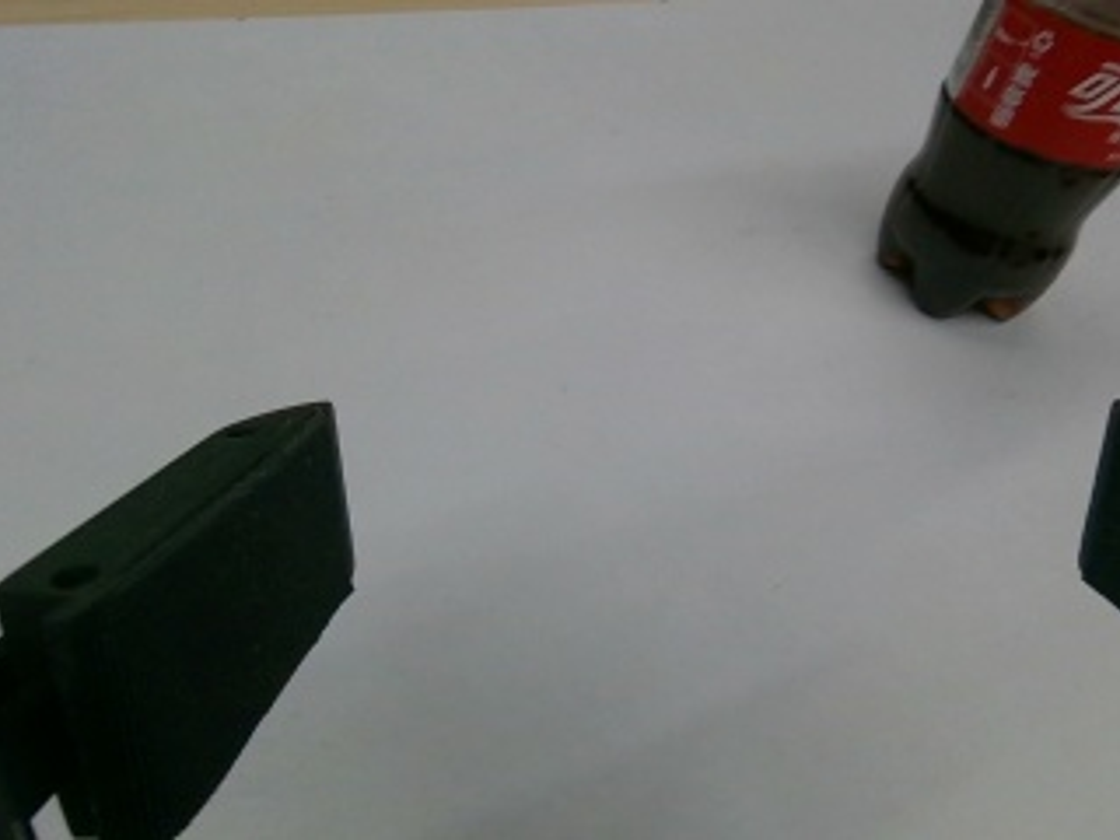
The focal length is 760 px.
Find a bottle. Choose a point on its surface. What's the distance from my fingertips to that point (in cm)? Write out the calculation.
Where the fingertips would meet: pixel (733, 434), depth ≈ 11.2 cm
Bottle: pixel (1076, 75), depth ≈ 20.2 cm
Ahead = object depth - fingertip depth = 20.2 - 11.2 = 9.0 cm
Right of the fingertips ≈ 10.0 cm
Down from the fingertips ≈ -9.5 cm
Straight-line distance = √(ahead² + right² + down²) = √(9.0² + 10.0² + (-9.5)²) = 16.5 cm
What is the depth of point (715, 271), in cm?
25.8
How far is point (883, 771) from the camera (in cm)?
16.4
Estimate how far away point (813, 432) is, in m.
0.220
